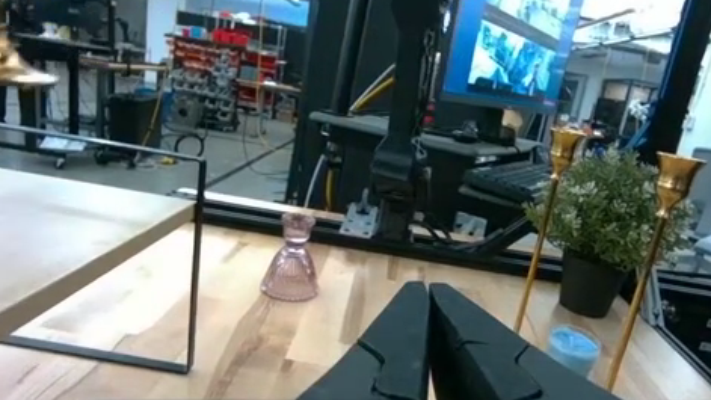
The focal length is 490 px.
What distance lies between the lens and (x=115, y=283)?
0.546m

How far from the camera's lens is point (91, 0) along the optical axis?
3.806 meters

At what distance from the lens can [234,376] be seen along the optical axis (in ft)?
1.403

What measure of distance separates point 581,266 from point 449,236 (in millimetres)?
256

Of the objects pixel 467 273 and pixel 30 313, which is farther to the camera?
pixel 467 273

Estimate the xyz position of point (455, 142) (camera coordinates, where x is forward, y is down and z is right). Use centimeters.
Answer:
(113.9, -13.4, 23.5)

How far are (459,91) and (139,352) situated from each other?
2.923 feet

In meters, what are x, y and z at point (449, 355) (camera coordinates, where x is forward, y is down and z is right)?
(0.082, 0.027, 0.016)

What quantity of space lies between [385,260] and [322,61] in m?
2.394

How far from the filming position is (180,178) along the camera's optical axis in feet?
10.068

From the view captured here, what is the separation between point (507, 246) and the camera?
822 mm

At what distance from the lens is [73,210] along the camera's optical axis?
0.325 meters

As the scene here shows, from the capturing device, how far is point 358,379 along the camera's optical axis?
6.3 cm

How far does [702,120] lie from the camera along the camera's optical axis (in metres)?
3.133

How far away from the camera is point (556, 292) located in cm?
70.7

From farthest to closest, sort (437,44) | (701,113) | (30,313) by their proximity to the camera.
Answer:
(701,113) → (437,44) → (30,313)

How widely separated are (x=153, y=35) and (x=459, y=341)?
16.297 feet

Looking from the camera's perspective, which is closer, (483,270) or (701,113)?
(483,270)

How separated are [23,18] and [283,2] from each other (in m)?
1.929

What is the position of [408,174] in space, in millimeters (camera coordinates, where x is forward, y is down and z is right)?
(720, -37, 79)

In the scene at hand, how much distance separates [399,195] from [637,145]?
35.4cm

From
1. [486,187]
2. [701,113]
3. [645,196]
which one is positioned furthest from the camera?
[701,113]

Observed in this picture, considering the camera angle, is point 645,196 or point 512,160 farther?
point 512,160
